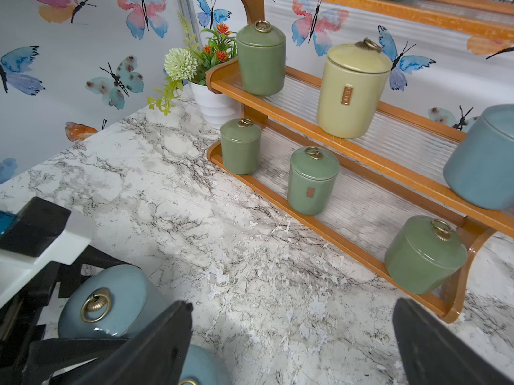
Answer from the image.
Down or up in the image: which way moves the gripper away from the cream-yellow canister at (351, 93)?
down

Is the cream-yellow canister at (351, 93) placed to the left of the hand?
no

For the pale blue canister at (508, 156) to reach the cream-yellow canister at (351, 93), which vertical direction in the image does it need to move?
up

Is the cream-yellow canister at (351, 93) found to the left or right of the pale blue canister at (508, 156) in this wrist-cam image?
left

